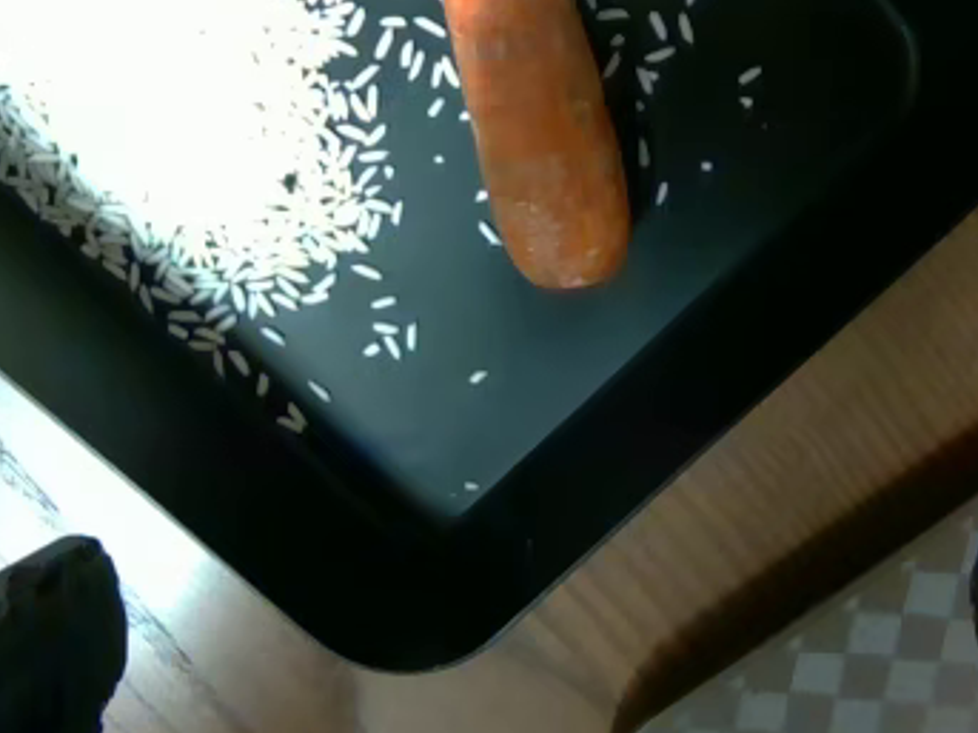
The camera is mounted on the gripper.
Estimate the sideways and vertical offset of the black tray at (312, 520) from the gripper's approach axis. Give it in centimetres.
left: 5.1 cm; down: 7.2 cm
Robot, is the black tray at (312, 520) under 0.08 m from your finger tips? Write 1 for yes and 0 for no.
0
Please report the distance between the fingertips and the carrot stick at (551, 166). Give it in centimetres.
10.0 cm
